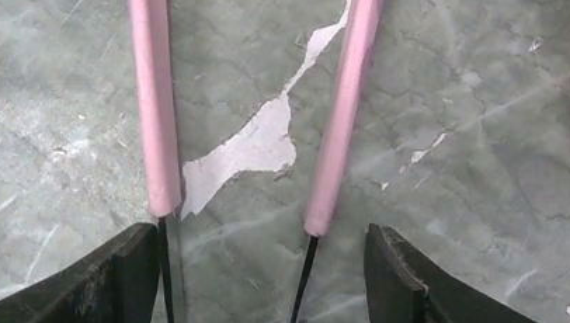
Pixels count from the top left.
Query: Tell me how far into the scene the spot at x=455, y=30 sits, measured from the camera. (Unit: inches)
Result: Roughly 5.7 inches
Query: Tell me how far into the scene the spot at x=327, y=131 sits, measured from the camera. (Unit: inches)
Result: Roughly 5.8 inches
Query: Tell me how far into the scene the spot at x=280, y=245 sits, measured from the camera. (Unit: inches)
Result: Roughly 6.1 inches
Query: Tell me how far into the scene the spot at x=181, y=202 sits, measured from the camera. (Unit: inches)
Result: Roughly 6.0 inches
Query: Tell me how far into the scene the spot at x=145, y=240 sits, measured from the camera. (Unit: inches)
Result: Roughly 5.5 inches
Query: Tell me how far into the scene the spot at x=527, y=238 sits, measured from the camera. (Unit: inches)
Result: Roughly 6.0 inches
